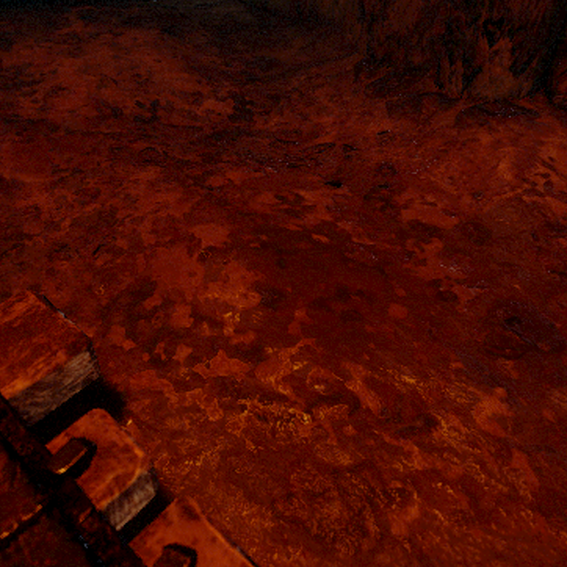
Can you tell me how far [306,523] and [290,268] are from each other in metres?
0.58

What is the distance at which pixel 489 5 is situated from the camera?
1514mm

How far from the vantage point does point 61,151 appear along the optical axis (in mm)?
1774

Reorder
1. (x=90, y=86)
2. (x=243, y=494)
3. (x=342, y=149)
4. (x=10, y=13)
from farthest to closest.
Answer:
(x=10, y=13) > (x=90, y=86) > (x=342, y=149) > (x=243, y=494)

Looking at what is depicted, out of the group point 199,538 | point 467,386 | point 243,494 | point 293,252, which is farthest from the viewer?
point 293,252

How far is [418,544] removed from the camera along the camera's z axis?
82cm

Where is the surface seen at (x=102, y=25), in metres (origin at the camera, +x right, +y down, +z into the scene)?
(-0.93, -1.32, 2.47)

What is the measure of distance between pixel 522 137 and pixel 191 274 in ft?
3.47

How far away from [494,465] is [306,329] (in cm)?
42

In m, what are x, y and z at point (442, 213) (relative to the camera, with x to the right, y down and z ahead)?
(0.42, -0.19, 1.39)

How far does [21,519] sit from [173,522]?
17 centimetres

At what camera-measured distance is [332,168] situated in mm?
1649

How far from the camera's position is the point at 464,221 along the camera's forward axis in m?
1.38

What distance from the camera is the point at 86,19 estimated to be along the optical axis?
2.50m

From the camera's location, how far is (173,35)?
2.49 m

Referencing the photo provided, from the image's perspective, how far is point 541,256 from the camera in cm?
128

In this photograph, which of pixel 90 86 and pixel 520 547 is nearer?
pixel 520 547

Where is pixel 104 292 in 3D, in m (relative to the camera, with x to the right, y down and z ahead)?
(-0.47, 0.02, 1.27)

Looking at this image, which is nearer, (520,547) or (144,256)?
(520,547)

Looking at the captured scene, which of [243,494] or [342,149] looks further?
[342,149]

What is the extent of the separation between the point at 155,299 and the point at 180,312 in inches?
3.3

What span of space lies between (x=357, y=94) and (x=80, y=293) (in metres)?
1.31

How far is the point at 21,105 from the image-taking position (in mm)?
1961
